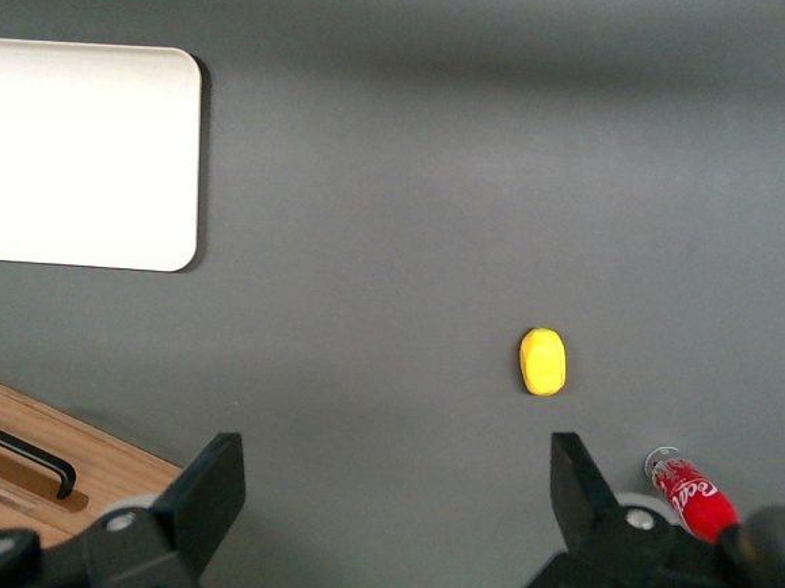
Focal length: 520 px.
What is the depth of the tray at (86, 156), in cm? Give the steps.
Physical size ≈ 26.8 cm
Opposite edges: (87, 266), (94, 44)
Size in the image = sqrt((94 - 87)^2 + (266 - 44)^2) = 222 px
Depth = focal length * physical size / size in the image = 520 * 26.8 / 222 = 62.8 cm
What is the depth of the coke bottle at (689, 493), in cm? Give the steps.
Physical size ≈ 4.9 cm
Opposite edges: (673, 510), (705, 477)
Size in the image = sqrt((705 - 673)^2 + (510 - 477)^2) = 46 px
Depth = focal length * physical size / size in the image = 520 * 4.9 / 46 = 55.4 cm
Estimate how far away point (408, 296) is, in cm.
63.4
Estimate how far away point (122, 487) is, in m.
0.583
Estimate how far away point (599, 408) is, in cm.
63.9
